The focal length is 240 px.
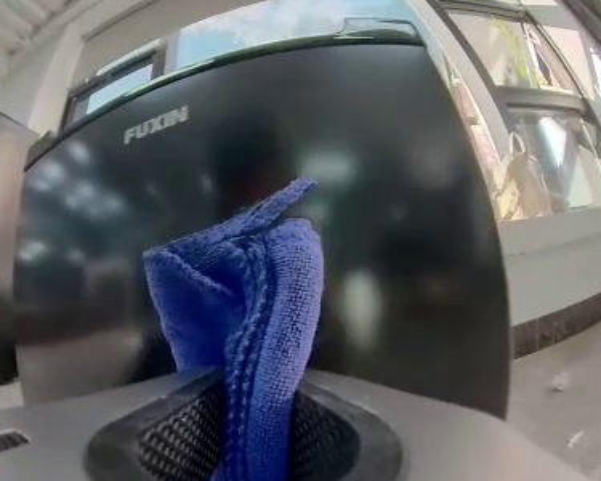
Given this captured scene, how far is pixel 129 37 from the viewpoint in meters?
1.166

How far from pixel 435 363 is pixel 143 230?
0.176 m

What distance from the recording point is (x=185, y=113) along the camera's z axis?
0.133 metres

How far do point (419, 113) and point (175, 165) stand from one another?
0.148 m

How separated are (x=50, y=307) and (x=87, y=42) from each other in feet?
8.699

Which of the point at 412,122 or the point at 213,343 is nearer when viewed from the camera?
the point at 213,343

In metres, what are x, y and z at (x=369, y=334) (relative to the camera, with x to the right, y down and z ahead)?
(0.034, 0.045, 0.114)

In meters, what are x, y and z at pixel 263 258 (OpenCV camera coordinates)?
(-0.012, 0.006, 0.081)

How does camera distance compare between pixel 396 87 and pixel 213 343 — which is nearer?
pixel 213 343

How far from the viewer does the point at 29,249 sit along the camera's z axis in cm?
13.4

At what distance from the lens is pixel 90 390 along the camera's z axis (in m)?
0.112

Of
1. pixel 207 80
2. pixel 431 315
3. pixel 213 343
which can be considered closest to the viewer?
pixel 213 343

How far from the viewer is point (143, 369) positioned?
113 millimetres

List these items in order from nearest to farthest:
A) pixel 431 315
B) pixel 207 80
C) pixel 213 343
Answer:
pixel 213 343
pixel 431 315
pixel 207 80

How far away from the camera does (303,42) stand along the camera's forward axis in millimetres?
140

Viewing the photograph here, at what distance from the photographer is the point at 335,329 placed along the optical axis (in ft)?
0.375

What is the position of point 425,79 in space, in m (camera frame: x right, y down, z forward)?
(0.084, -0.102, 0.136)

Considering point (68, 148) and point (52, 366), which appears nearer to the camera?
point (52, 366)

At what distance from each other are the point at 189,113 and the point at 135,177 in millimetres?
55

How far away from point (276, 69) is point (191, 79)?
0.059 meters

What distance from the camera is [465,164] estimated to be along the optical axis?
4.95 inches

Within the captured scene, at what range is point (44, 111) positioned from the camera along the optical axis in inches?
38.48

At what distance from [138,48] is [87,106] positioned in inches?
23.31
